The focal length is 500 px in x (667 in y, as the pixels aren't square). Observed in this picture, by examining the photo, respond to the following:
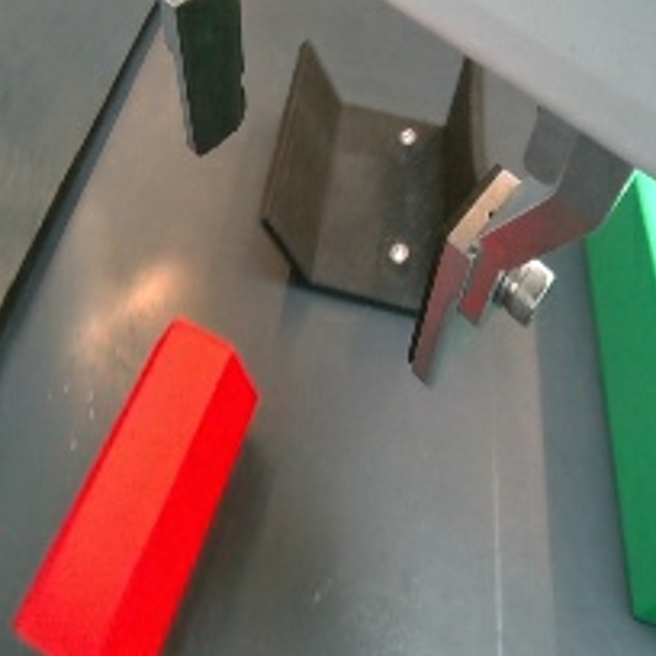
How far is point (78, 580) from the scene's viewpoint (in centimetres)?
15.7

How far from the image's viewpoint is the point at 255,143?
1.049 feet

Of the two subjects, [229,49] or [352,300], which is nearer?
[229,49]

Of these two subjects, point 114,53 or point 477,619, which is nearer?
point 477,619

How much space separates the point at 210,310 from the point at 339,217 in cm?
8.5

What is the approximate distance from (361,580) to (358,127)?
212mm

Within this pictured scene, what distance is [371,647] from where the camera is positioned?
20.2cm

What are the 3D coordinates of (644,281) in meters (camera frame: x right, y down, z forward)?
(0.151, -0.017, 0.250)

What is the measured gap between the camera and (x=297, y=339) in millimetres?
261

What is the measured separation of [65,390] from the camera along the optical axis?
0.757ft

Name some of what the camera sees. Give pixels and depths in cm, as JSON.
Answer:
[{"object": "fixture", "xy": [374, 184], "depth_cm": 30.6}]

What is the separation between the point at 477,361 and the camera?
269 mm

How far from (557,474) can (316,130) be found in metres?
0.190

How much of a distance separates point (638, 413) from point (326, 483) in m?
0.145

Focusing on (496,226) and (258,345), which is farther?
(258,345)

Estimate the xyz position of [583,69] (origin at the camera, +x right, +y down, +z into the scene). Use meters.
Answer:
(0.032, -0.025, 0.066)

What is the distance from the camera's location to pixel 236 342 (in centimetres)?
25.5

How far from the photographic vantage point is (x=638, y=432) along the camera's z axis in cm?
23.7
